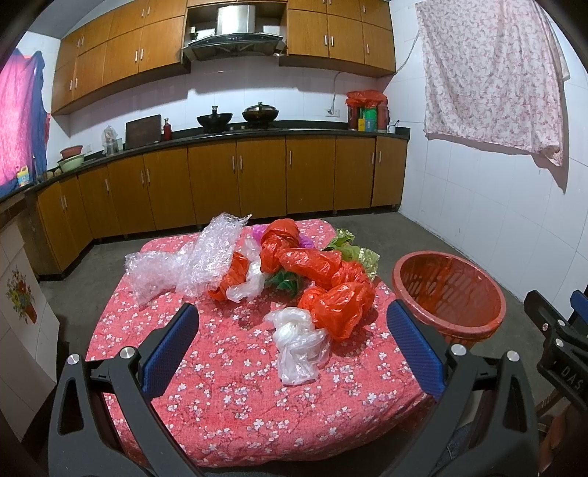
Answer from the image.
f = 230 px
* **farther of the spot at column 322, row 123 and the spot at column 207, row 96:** The spot at column 322, row 123
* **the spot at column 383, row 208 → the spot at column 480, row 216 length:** 1.09 m
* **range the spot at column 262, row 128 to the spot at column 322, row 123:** 0.69 m
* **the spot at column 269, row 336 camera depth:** 0.30 m
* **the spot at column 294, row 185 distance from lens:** 1.79 m
